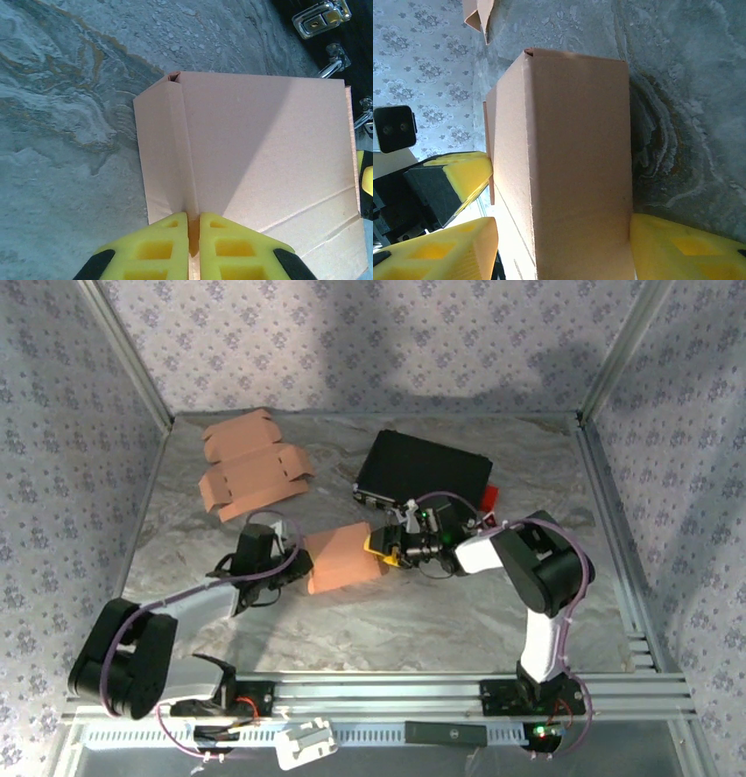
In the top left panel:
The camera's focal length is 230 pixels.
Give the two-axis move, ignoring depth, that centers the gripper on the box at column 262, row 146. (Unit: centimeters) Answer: right by 3.5 cm / up by 2.0 cm
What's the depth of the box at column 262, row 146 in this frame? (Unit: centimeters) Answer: 11.5 cm
